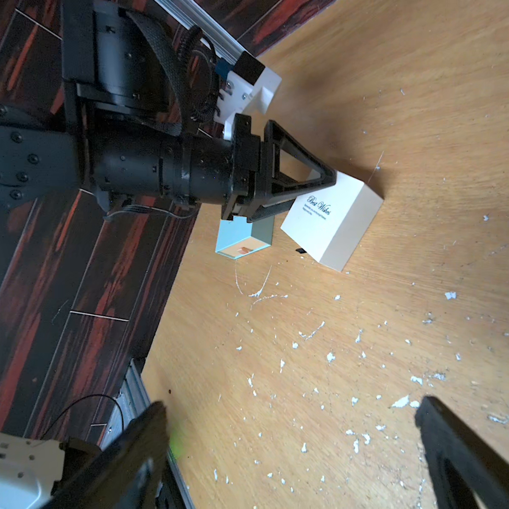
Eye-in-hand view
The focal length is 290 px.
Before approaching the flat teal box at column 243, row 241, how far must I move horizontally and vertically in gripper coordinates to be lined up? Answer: 5.8cm to the left, 7.2cm down
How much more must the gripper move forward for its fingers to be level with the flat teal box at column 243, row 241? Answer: 29.1cm
